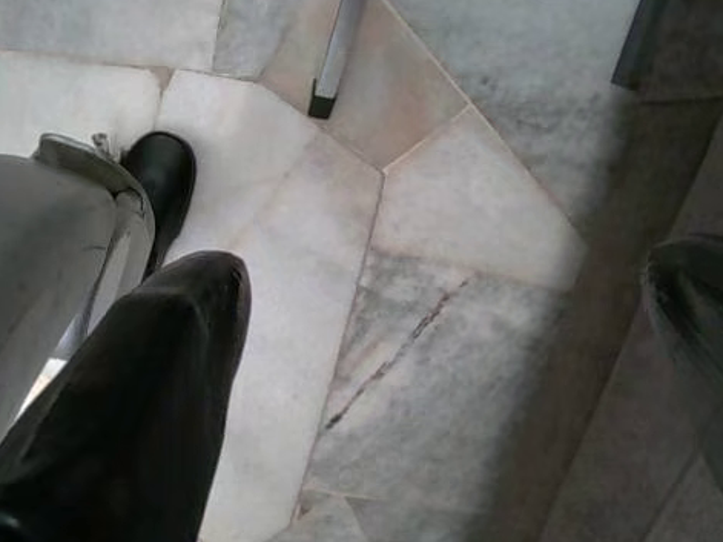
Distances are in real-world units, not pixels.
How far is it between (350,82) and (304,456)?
16.42 inches

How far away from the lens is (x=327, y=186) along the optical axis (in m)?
0.634

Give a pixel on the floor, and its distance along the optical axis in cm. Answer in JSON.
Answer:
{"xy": [444, 247], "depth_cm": 67.1}

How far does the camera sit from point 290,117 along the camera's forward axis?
2.002ft

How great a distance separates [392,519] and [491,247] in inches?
13.86

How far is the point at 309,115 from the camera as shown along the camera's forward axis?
2.013 ft

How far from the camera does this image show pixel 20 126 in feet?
1.900

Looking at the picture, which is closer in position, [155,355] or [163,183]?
[155,355]

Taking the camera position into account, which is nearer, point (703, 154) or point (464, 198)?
point (703, 154)

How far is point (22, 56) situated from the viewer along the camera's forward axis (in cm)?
56.4

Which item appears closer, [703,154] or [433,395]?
[703,154]

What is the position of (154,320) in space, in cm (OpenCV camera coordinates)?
(-2.5, 0.6, 7.5)

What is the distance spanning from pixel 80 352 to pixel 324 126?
1.864 ft

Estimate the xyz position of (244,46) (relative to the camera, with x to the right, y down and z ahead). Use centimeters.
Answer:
(-11.2, -21.4, 58.7)

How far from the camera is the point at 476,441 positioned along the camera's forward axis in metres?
0.745

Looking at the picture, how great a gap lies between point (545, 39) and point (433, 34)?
0.383 feet

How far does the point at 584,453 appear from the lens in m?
0.496

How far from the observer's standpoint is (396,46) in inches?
23.92
